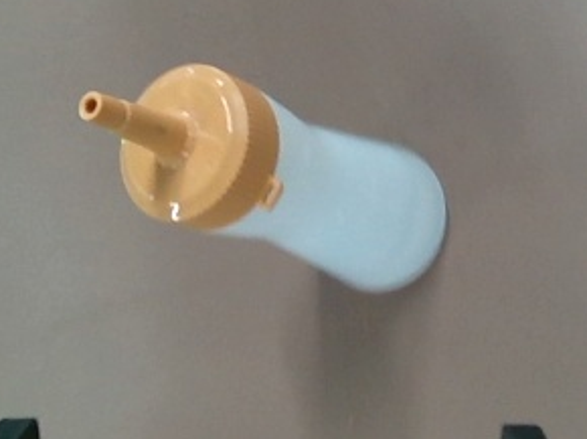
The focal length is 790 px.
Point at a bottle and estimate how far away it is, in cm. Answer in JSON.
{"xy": [217, 160], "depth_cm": 24.0}
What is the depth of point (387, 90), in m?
0.404
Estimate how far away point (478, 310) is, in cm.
35.0
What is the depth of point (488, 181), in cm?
36.4
